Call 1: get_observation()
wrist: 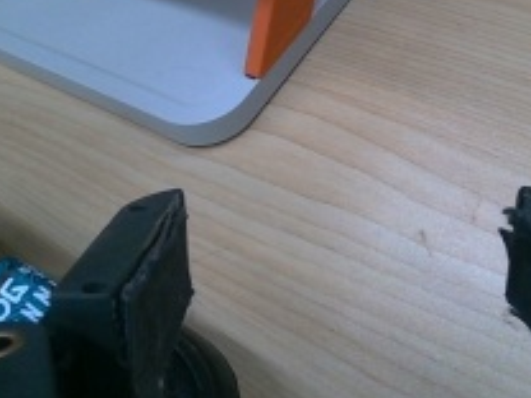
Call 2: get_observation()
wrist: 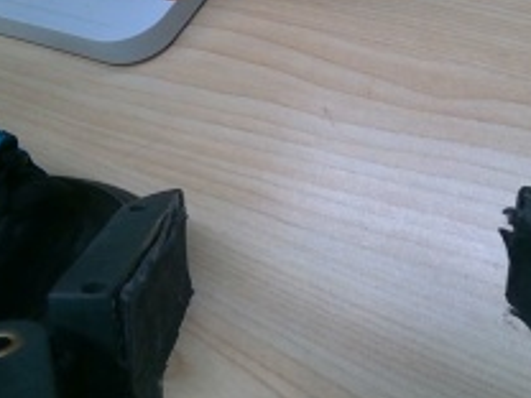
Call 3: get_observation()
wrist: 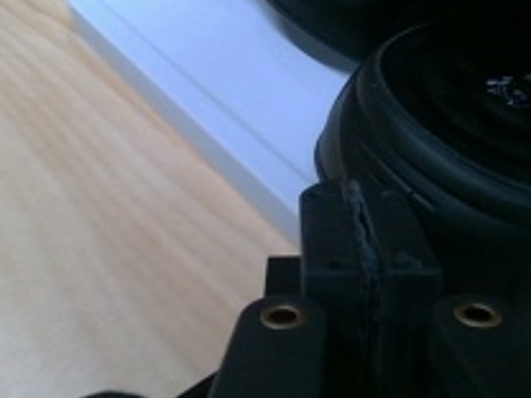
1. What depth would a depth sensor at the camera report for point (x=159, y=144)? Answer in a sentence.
Looking through the camera, point (x=159, y=144) is about 165 mm away.
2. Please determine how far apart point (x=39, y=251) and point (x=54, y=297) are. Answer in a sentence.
The 3D distance between point (x=39, y=251) and point (x=54, y=297) comes to 15 mm.
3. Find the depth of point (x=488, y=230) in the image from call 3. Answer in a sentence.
Point (x=488, y=230) in the image from call 3 lies at roughly 86 mm from the camera.
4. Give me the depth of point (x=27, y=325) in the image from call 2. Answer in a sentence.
Point (x=27, y=325) in the image from call 2 lies at roughly 70 mm from the camera.
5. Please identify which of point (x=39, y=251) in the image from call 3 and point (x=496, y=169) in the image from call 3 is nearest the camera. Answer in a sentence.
Depth-wise, of point (x=39, y=251) in the image from call 3 and point (x=496, y=169) in the image from call 3, the nearer is point (x=496, y=169) in the image from call 3.
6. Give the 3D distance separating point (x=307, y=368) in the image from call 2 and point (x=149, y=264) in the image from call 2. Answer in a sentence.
A straight line from point (x=307, y=368) in the image from call 2 to point (x=149, y=264) in the image from call 2 would be 93 mm long.
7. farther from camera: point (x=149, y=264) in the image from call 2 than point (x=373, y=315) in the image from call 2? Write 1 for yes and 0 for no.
0
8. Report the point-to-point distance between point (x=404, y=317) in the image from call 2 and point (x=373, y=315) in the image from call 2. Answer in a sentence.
The vector from point (x=404, y=317) in the image from call 2 to point (x=373, y=315) in the image from call 2 has a length of 9 mm.
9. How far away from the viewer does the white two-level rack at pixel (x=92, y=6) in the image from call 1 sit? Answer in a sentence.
The estimated depth of the white two-level rack at pixel (x=92, y=6) in the image from call 1 from the camera is 253 mm.
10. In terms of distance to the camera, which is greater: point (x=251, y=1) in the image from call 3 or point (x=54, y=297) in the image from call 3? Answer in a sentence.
Of point (x=251, y=1) in the image from call 3 and point (x=54, y=297) in the image from call 3, the more remote from the camera is point (x=251, y=1) in the image from call 3.
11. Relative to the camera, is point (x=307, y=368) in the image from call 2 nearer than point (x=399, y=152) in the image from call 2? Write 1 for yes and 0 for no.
1
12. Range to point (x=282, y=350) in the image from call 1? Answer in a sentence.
From the lens, point (x=282, y=350) in the image from call 1 is about 166 mm away.
